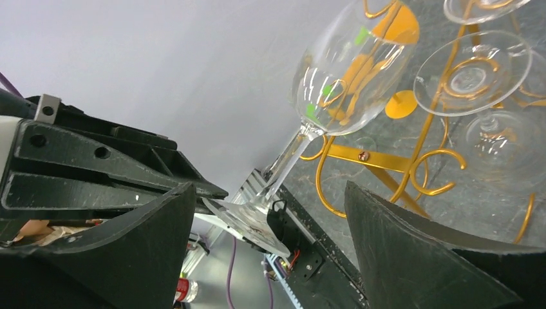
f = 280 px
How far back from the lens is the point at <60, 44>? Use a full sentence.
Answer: Judging by eye, the point at <60, 44> is 0.576 meters from the camera.
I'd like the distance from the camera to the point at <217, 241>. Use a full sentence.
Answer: The point at <217, 241> lies at roughly 0.885 meters from the camera.
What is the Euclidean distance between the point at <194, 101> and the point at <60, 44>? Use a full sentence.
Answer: Measured in 3D, the distance from the point at <194, 101> to the point at <60, 44> is 0.300 meters.
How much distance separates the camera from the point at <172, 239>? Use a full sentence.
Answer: Seen from the camera, the point at <172, 239> lies at a depth of 0.113 meters.
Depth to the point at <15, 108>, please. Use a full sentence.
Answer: From where the picture was taken, the point at <15, 108> is about 0.209 meters away.
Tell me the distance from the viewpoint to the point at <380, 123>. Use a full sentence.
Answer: The distance from the camera to the point at <380, 123> is 0.647 meters.
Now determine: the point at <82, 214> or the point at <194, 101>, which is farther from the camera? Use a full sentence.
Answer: Of the point at <82, 214> and the point at <194, 101>, the one with the larger depth is the point at <194, 101>.
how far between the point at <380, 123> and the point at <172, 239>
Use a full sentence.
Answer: Between the point at <380, 123> and the point at <172, 239>, the distance is 0.620 meters.
